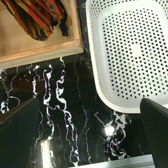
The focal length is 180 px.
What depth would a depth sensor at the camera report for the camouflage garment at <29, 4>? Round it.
13 inches
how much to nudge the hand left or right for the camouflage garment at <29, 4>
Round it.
Left by 4 inches
